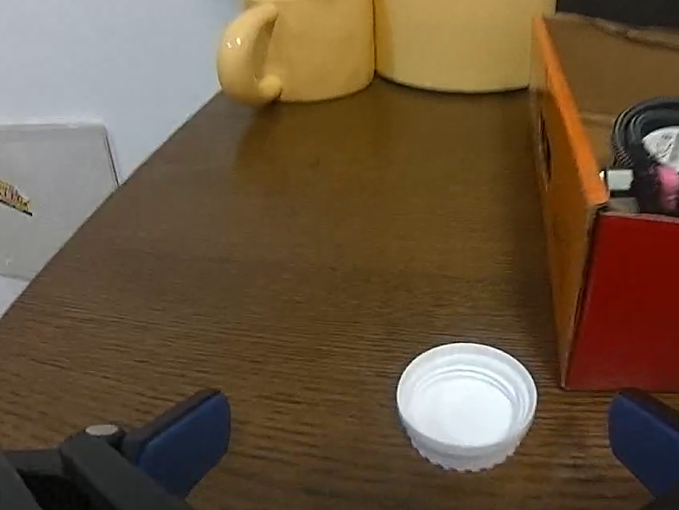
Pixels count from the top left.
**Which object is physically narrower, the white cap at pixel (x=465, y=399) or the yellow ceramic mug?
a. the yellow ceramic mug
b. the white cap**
b

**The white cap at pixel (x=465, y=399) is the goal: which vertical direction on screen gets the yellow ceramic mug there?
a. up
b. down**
b

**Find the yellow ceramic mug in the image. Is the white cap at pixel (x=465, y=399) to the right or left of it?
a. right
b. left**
a

